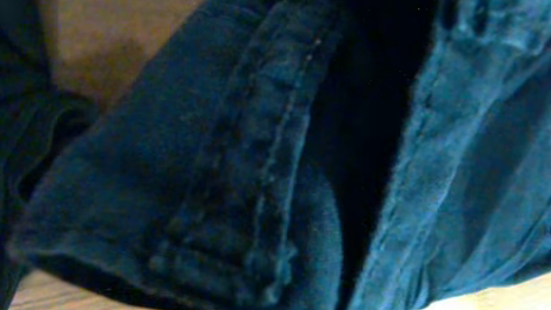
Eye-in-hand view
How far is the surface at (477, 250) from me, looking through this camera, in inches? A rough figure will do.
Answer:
Estimated at 12 inches.
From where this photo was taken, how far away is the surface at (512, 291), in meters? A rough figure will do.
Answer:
The camera is 0.38 meters from the surface at (512, 291).
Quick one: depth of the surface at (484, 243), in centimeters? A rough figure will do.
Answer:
Looks like 32 centimeters.
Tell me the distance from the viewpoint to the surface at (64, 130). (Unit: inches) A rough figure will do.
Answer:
The depth is 7 inches.
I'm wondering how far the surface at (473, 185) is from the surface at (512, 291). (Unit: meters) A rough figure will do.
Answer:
roughly 0.14 meters
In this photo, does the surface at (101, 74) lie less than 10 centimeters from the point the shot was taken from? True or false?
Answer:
false
